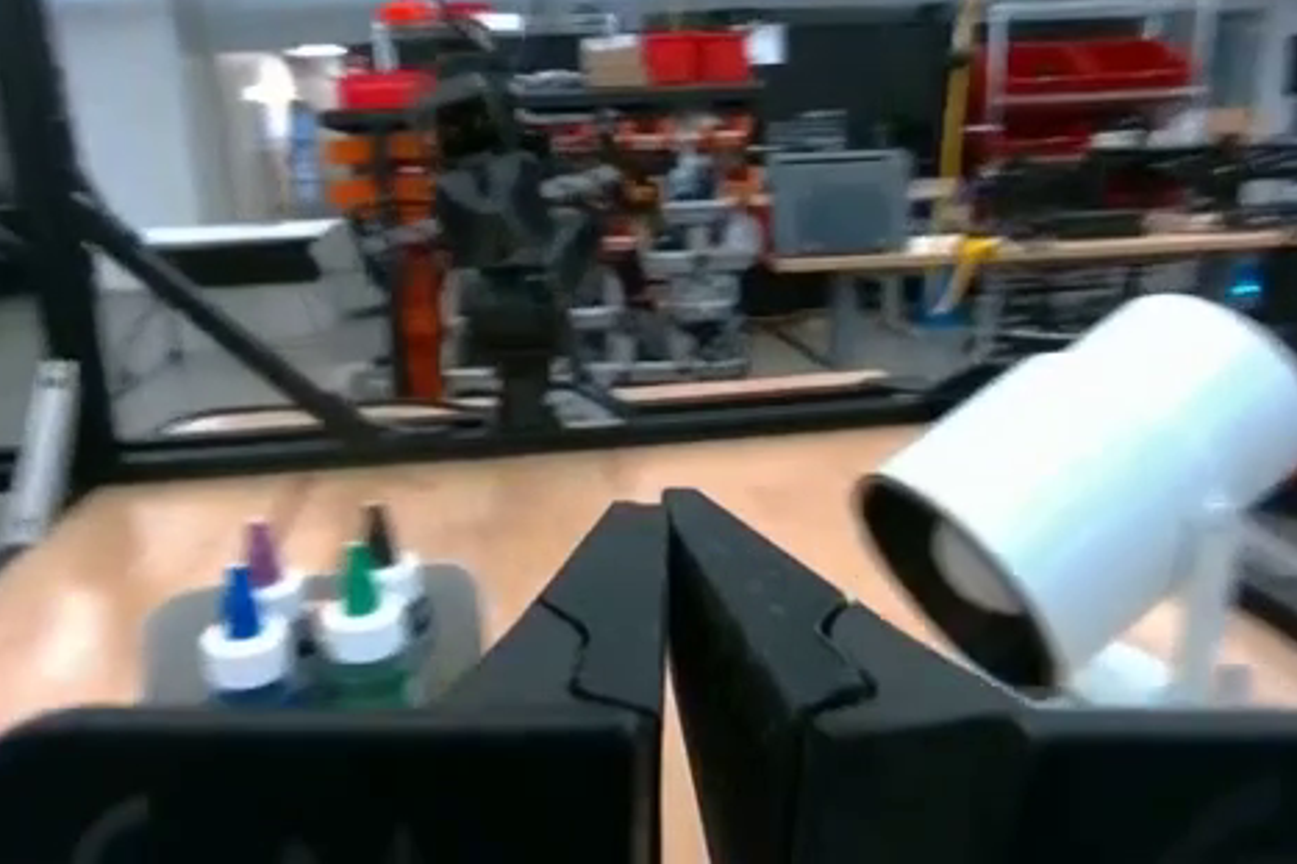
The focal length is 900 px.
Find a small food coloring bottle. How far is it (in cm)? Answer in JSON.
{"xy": [245, 643], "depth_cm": 30.3}
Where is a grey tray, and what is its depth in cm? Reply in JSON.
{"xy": [170, 640], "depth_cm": 36.7}
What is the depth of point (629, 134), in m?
2.233
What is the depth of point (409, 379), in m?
2.692
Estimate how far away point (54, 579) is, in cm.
57.3
